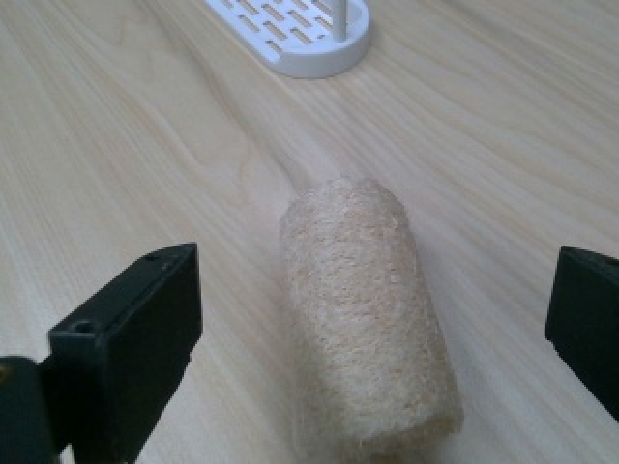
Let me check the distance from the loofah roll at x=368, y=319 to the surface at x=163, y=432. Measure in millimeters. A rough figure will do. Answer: Approximately 89 mm.
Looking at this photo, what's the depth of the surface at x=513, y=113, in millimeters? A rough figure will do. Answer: Approximately 213 mm.
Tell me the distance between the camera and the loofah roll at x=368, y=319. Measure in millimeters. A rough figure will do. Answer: Approximately 115 mm.
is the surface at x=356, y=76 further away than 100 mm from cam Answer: Yep.
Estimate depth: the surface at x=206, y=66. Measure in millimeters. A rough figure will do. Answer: Approximately 243 mm.
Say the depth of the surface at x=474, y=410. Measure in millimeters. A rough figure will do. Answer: Approximately 146 mm.
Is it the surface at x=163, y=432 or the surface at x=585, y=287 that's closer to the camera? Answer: The surface at x=585, y=287.
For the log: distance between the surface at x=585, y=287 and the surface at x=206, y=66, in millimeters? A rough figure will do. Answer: Approximately 225 mm.
